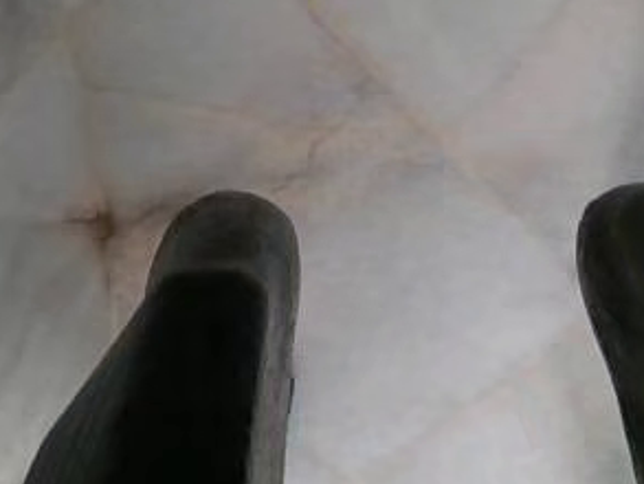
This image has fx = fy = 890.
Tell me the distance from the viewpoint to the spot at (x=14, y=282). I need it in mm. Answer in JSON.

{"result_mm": 636}

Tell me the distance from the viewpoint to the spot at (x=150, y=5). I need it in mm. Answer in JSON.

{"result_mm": 640}

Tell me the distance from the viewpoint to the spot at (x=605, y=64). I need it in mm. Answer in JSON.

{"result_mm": 659}

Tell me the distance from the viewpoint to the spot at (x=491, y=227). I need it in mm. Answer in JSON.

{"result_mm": 657}

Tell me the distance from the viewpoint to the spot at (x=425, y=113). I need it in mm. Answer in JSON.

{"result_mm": 653}

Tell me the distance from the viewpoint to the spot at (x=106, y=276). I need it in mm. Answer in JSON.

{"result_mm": 641}

